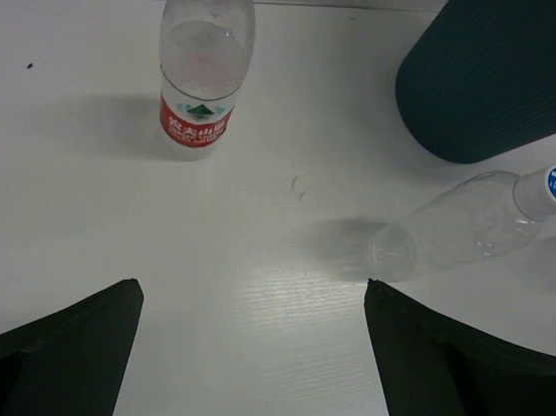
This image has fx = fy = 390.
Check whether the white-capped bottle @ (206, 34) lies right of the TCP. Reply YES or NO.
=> NO
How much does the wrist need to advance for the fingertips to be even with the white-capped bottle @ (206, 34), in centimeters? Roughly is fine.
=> 17 cm
